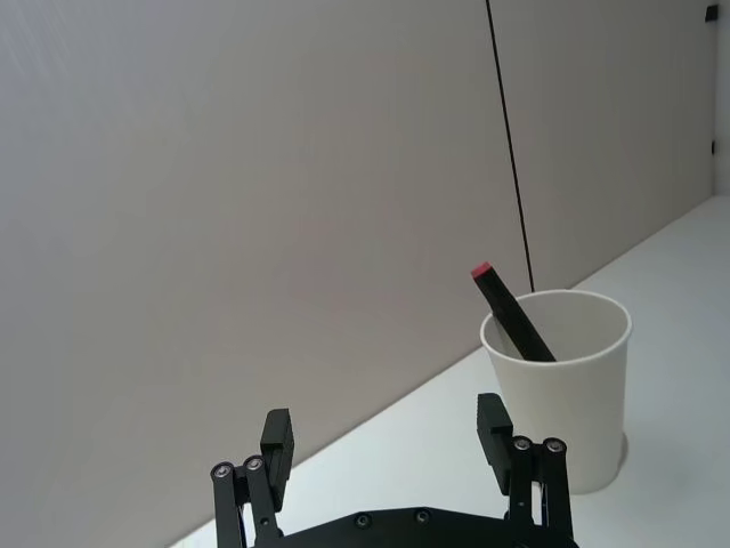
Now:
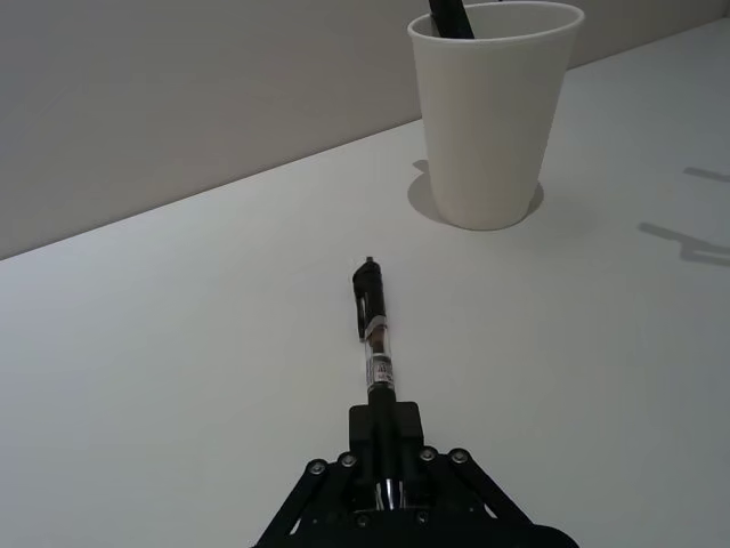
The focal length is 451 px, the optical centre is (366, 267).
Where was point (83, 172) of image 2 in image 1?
[202, 478]
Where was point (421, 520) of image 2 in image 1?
on the gripper
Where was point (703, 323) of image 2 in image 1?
out of view
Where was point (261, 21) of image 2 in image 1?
[340, 316]
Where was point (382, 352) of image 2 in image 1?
out of view
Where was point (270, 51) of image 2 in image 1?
[349, 337]
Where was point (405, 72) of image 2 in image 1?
[459, 318]
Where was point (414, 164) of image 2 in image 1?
hidden
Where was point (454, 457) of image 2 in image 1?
on the gripper
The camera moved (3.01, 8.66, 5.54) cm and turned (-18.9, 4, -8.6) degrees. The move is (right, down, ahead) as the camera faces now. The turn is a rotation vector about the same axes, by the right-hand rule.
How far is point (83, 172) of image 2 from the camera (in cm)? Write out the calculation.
Same point in image 1: (202, 478)
Lens distortion: small
Without the rotation = (202, 478) rotated by (18.9, -4, 8.6) degrees = (163, 293)
Disparity in y = 293 − 172 = 121 px
Pixels from centre = 293 − 267 = 26 px
Depth = (focal length × move down − pixels from centre × move ahead) / disparity = (451 × 8.66 − 26 × 5.54) / 121 = (3905.66 − 144.04) / 121 = 3761.62 / 121 = 31.1 cm
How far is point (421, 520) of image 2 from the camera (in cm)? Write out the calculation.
Same point in image 1: it moves with the camera, so can't triangulate
Depth by eye ≈ 11.1 cm
